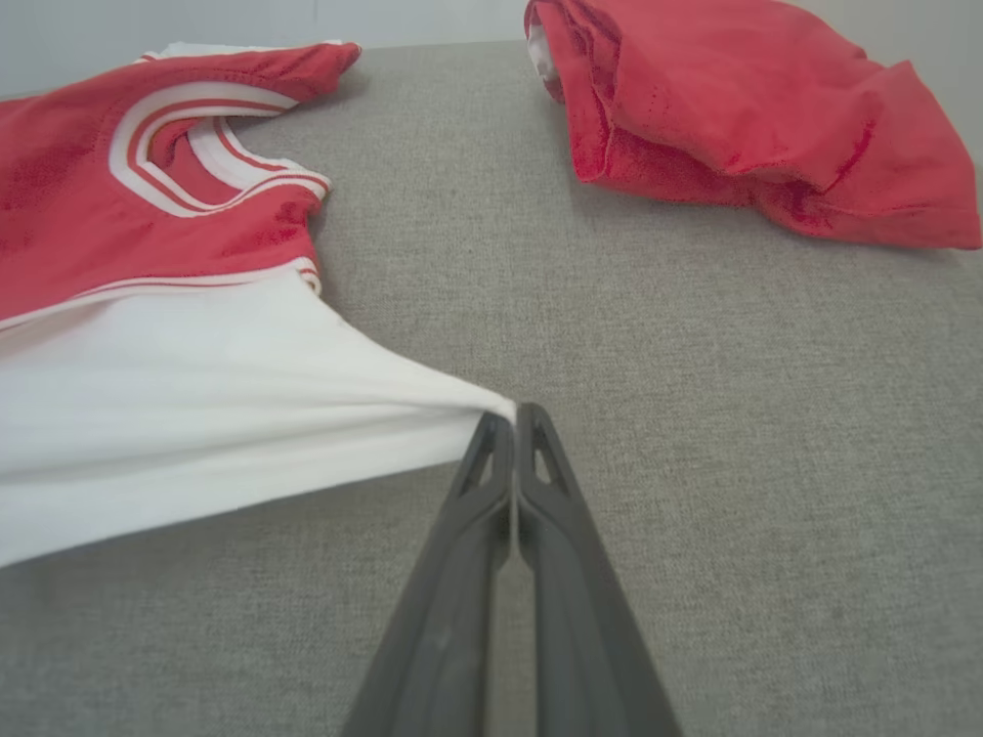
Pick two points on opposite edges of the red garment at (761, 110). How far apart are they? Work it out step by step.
Real span ≈ 15.5 cm
Edges: (554, 62), (970, 160)
Span in the image = √((970 − 554)² + (160 − 62)²) = 427 px
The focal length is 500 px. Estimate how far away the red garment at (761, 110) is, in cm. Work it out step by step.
Distance = focal length × real span / span in the image = 500 × 15.5 / 427 = 18.1 cm
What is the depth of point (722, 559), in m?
0.130
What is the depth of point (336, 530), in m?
0.126
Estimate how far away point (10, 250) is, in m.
0.170
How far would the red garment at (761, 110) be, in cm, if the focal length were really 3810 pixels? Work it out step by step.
Distance = focal length × real span / span in the image = 3810 × 15.5 / 427 = 138.3 cm
